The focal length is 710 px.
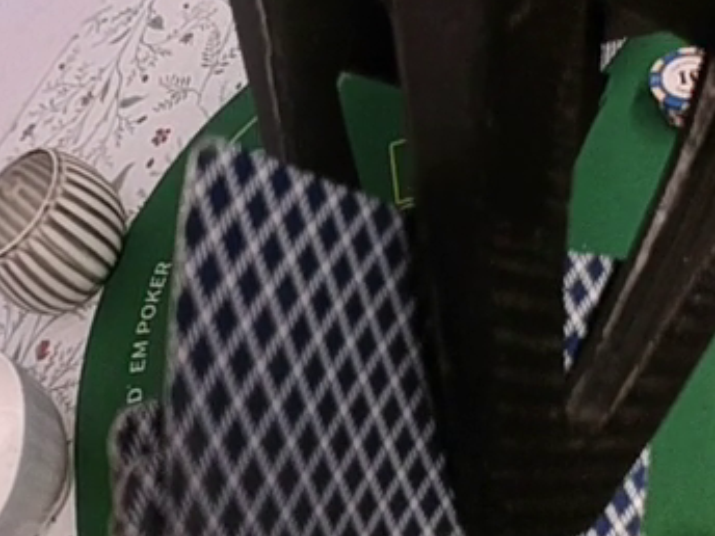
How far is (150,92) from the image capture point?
0.534 m

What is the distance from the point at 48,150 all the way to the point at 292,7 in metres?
0.365

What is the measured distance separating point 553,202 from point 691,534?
0.231m

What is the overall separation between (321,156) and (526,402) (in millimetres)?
52

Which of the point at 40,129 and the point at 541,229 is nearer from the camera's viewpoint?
the point at 541,229

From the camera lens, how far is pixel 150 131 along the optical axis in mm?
506

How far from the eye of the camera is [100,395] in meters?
0.397

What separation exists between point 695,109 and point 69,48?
68.9cm

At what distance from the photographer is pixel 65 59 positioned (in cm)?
64.0

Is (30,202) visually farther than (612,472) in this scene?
Yes

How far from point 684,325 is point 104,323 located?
404 millimetres

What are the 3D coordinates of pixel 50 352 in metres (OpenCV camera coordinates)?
(-0.204, 0.056, 0.440)

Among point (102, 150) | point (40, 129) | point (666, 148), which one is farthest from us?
point (40, 129)

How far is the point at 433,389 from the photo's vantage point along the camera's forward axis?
0.221 feet

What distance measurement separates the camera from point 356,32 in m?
0.105

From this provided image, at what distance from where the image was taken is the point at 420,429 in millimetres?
66

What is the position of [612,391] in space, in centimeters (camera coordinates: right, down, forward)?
(2.6, 1.3, 7.0)

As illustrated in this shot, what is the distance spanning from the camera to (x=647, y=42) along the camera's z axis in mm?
351

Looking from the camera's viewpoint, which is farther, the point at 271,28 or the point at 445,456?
the point at 271,28

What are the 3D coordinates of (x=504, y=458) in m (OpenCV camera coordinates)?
(0.014, 0.018, 0.065)

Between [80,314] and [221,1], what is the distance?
28.5 centimetres

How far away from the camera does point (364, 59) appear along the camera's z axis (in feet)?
0.347

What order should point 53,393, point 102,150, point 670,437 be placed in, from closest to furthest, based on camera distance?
1. point 670,437
2. point 53,393
3. point 102,150
